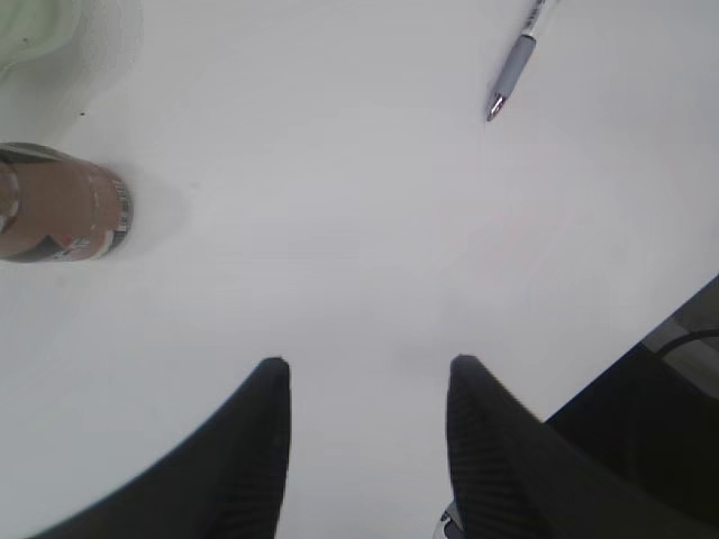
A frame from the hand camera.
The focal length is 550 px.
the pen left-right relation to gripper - Right
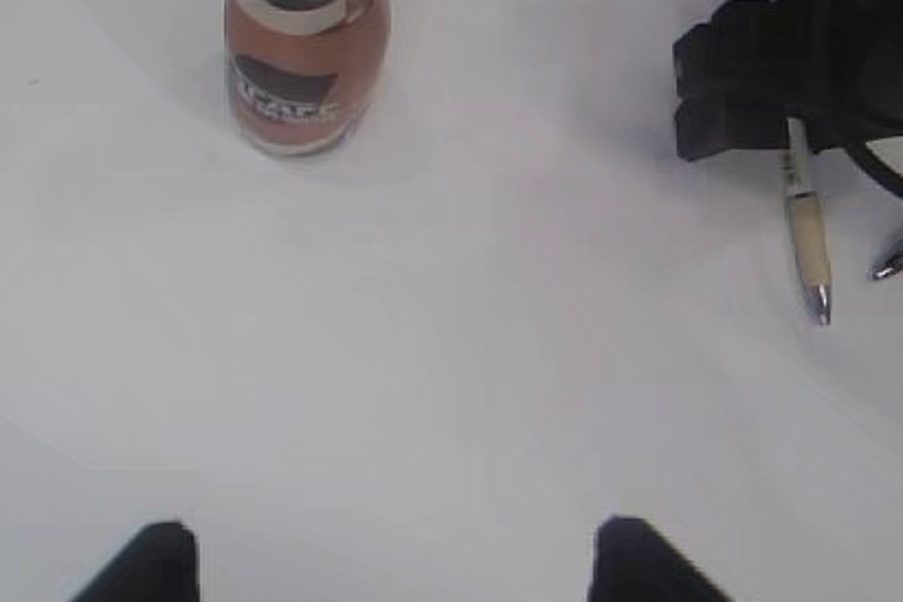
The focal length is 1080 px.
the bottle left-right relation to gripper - Left
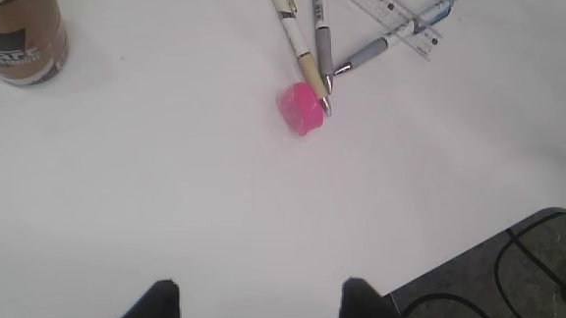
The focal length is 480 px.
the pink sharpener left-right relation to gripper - Right
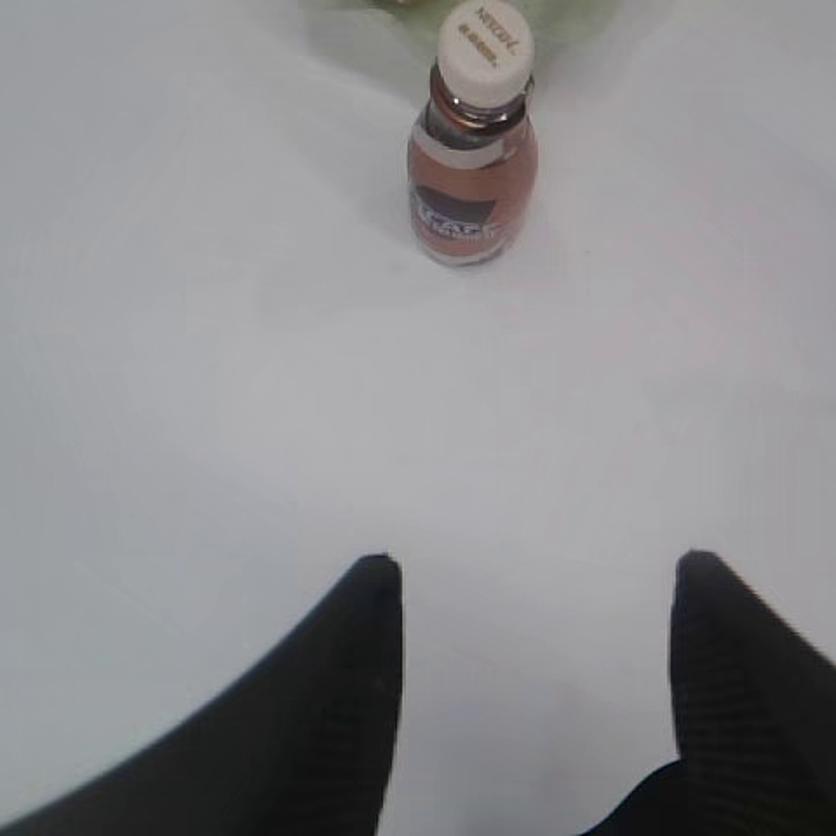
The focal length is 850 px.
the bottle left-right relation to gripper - Left
